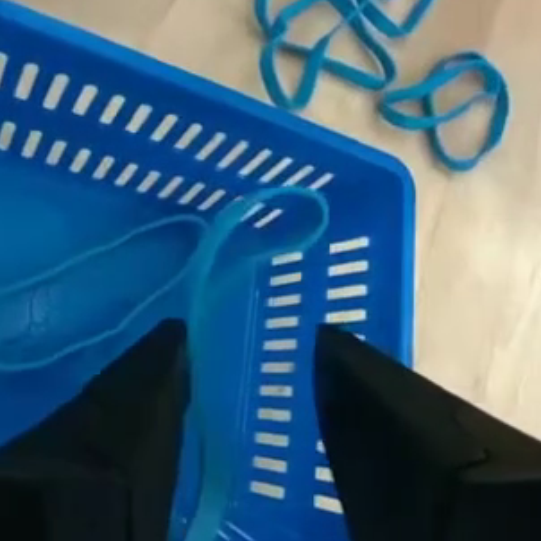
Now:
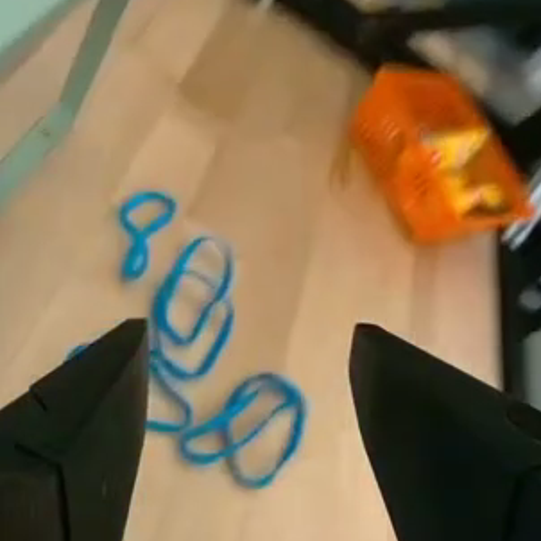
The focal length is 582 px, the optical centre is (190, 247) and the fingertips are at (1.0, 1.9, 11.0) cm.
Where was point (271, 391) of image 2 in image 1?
[473, 73]
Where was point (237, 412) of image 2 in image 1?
[439, 85]
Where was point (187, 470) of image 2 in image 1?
[387, 130]
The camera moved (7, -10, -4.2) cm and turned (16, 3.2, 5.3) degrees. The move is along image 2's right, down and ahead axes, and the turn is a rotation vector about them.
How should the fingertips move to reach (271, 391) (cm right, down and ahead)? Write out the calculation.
In image 1: (473, 73)
Lens distortion: small
With the camera's turn undone = (473, 73) rotated by (-16, -3.2, -5.3) degrees = (413, 220)
Disparity in y = 220 - 391 = -171 px
Pixels from centre = 220 - 247 = -27 px
Depth = (focal length × move down - pixels from centre × move ahead) / disparity = (582 × (-10) - (-27) × (-4.2)) / (-171) = (-5820 - 113.4) / (-171) = -5933.4 / (-171) = 34.7 cm
Right of the camera = (x - centre x) × depth / focal length = (271 - 190) × 34.7 / 582 = 4.8 cm
Down from the camera = (y - centre y) × depth / focal length = (391 - 247) × 34.7 / 582 = 8.6 cm
From the fingertips = (right, down, depth) - fingertips = (4.8, 8.6, 34.7) - (1.0, 1.9, 11.0) = (3.8, 6.7, 23.7) cm
Would closing now pinch that exact spot? no
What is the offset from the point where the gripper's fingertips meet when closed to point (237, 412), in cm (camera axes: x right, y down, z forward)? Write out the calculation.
In image 1: (439, 85)
Lens distortion: small
With the camera's turn undone = (439, 85) rotated by (-16, -3.2, -5.3) degrees = (384, 234)
Disparity in y = 234 - 412 = -178 px
Pixels from centre = 234 - 247 = -13 px
Depth = (focal length × move down - pixels from centre × move ahead) / disparity = (582 × (-10) - (-13) × (-4.2)) / (-178) = (-5820 - 54.6) / (-178) = -5874.6 / (-178) = 33.0 cm
Right of the camera = (x - centre x) × depth / focal length = (237 - 190) × 33.0 / 582 = 2.7 cm
Down from the camera = (y - centre y) × depth / focal length = (412 - 247) × 33.0 / 582 = 9.4 cm
From the fingertips = (right, down, depth) - fingertips = (2.7, 9.4, 33.0) - (1.0, 1.9, 11.0) = (1.7, 7.5, 22.0) cm
Would closing now pinch that exact spot? no
